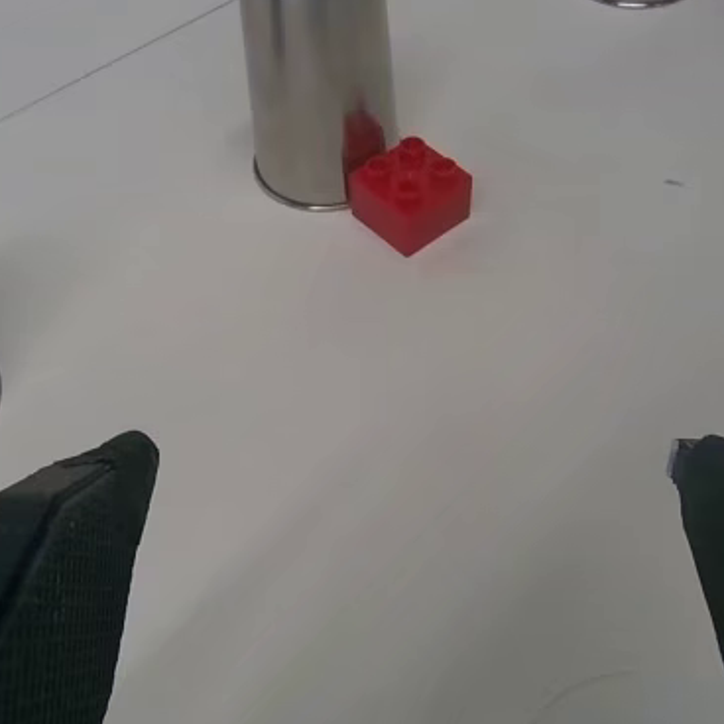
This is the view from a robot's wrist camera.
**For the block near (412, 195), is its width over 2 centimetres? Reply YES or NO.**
YES

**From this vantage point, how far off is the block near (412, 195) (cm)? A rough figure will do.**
26 centimetres.

